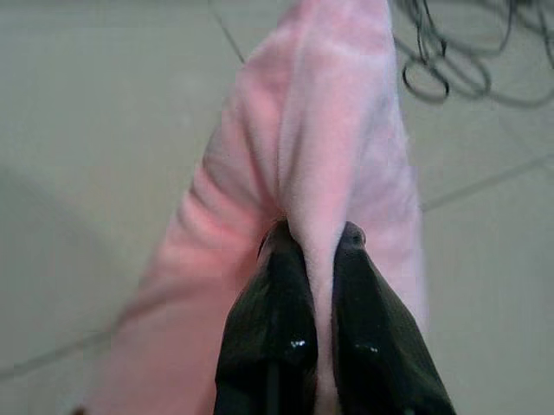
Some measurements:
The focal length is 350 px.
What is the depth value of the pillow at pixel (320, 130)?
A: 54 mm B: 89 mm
B
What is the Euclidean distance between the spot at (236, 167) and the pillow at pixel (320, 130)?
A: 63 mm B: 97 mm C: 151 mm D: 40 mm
D
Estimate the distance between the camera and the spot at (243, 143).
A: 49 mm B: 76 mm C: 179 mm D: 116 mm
D
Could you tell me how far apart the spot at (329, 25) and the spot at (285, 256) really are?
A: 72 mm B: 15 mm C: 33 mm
A
